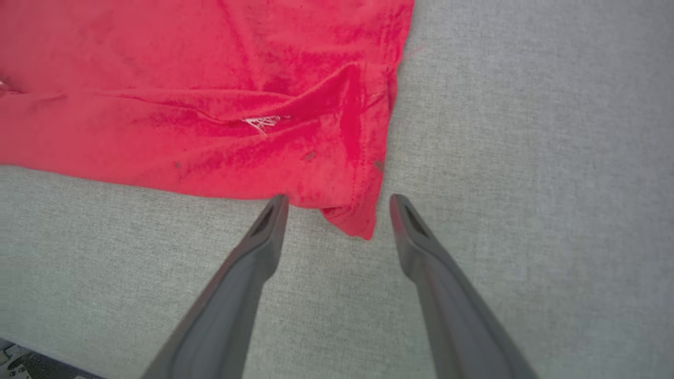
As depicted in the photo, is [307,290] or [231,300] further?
[307,290]

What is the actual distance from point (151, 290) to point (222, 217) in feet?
0.212

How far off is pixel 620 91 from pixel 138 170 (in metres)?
0.310

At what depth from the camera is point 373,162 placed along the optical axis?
148 mm

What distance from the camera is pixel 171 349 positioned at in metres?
0.054

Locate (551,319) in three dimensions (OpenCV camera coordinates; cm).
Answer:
(12.0, 7.4, 13.6)

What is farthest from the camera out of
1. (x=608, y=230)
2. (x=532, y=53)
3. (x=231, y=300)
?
(x=532, y=53)

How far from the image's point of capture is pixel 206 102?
155 mm

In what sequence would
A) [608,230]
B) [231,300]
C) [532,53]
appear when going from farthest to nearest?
[532,53]
[608,230]
[231,300]

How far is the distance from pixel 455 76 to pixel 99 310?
273mm

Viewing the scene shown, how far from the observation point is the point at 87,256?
163 mm

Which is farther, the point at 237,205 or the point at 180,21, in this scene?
the point at 180,21

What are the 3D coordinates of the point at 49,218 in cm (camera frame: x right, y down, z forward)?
(-19.6, 2.3, 16.8)

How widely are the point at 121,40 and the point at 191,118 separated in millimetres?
104

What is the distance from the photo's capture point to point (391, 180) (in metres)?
0.154

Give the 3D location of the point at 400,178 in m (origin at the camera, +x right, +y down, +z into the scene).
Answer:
(0.039, -0.004, 0.153)

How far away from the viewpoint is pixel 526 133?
15.4 centimetres

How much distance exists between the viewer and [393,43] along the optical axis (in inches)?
6.57

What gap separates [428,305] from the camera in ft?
0.236

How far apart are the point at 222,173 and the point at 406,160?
0.110 meters

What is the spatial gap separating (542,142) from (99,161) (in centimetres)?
27.7

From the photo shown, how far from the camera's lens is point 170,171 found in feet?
0.501
